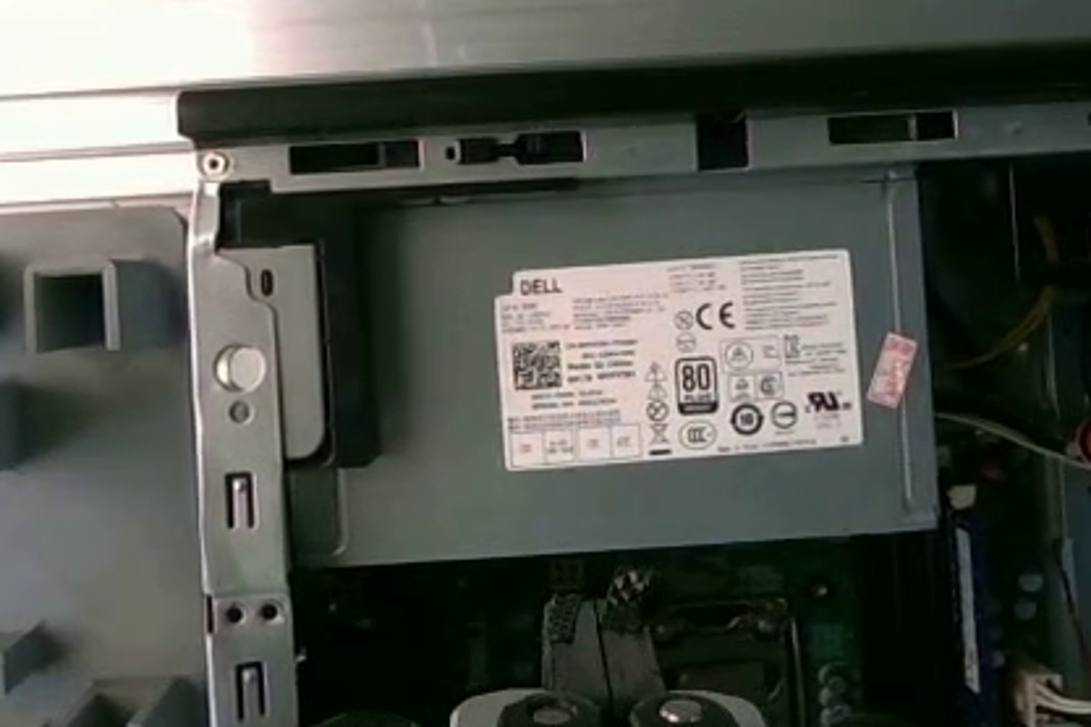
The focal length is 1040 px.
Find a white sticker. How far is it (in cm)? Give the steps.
Position in the image: (681, 356)
Endpoints: (501, 373), (853, 348)
Apparent size = √((853 − 501)² + (373 − 348)²) = 353 px
Actual size ≈ 7.6 cm
Depth = focal length × actual size ÷ apparent size = 1040 × 7.6 ÷ 353 = 22.4 cm
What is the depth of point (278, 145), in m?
0.212
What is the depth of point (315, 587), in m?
0.216
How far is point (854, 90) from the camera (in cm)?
21.4
